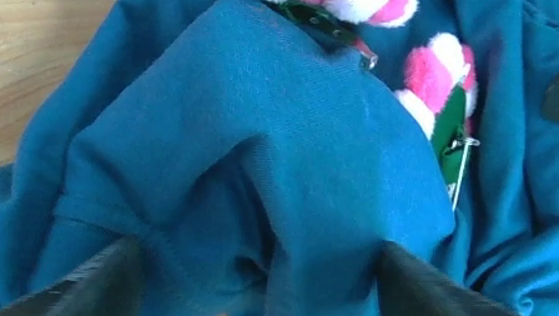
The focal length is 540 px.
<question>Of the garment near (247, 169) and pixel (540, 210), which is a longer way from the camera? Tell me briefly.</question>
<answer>Pixel (540, 210), by depth.</answer>
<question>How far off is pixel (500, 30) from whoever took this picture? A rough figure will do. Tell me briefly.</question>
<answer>17 centimetres from the camera.</answer>
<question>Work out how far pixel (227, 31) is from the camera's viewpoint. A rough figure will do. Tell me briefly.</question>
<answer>Somewhere near 12 centimetres.</answer>
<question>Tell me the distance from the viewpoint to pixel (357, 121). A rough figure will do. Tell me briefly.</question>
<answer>It's roughly 13 centimetres from the lens.</answer>
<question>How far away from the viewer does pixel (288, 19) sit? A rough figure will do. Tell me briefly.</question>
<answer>It's about 13 centimetres away.</answer>
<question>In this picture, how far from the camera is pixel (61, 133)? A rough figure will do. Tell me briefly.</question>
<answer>The camera is 13 centimetres from pixel (61, 133).</answer>
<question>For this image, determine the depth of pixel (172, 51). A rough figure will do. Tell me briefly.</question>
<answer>Around 12 centimetres.</answer>
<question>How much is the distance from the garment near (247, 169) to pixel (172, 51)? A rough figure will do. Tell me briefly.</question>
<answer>The distance is about 3 centimetres.</answer>
